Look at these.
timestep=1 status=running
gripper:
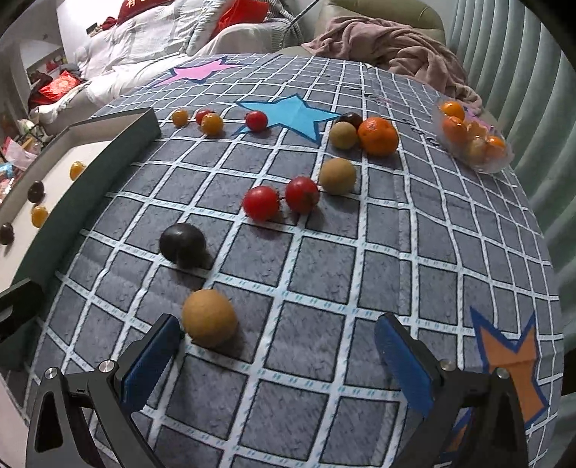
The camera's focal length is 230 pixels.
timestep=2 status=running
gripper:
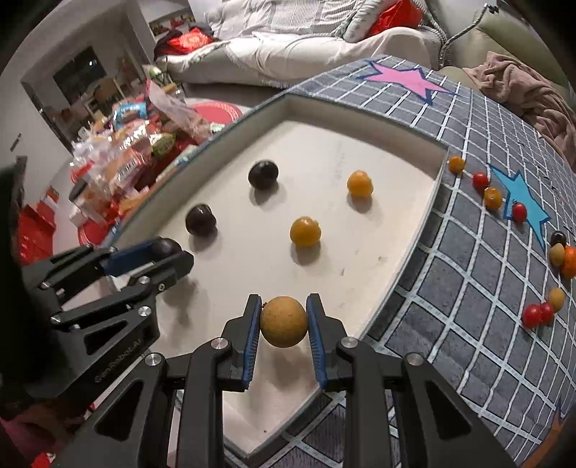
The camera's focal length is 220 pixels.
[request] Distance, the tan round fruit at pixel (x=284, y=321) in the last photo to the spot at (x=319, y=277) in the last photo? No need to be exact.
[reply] 0.06 m
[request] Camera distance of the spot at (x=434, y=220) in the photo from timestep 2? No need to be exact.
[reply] 0.16 m
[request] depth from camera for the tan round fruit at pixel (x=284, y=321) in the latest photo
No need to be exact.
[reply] 0.10 m
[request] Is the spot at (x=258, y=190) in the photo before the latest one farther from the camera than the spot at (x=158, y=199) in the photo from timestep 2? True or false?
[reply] false
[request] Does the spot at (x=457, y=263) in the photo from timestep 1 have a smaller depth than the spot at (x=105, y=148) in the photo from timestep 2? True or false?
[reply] true
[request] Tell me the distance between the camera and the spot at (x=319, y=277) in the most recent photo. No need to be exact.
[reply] 0.15 m
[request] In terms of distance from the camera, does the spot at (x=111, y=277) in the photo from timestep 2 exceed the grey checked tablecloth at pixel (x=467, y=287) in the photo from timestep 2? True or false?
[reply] true
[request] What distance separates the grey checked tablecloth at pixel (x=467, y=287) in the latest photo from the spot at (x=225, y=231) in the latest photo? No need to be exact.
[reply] 0.21 m
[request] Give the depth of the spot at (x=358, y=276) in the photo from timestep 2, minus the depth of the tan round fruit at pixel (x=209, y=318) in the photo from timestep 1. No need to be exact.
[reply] 0.06 m
